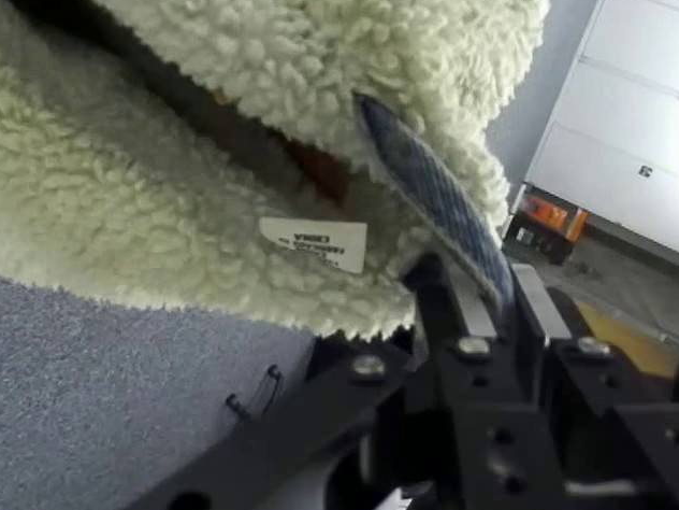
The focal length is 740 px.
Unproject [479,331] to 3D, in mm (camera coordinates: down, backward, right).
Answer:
(14, -135, 26)

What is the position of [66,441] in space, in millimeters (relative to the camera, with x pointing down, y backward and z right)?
(638, -2562, -938)

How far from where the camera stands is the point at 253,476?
0.10 metres

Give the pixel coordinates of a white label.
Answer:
(316, 241)

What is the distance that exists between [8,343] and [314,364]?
2.43m

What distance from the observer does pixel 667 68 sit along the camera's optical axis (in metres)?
6.03

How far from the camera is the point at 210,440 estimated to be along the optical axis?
11.791ft

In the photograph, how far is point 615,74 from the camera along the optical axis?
628.3cm

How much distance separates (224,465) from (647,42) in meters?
6.73

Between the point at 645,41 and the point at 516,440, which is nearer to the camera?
the point at 516,440

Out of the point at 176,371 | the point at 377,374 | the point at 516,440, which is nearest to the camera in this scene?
the point at 516,440

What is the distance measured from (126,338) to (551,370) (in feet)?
8.44

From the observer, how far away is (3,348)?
2074mm

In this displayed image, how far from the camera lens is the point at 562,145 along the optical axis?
266.77 inches

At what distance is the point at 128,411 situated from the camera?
2822 mm

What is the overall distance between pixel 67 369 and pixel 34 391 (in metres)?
0.12

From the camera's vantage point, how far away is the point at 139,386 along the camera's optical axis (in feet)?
9.18

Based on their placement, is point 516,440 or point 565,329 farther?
point 565,329
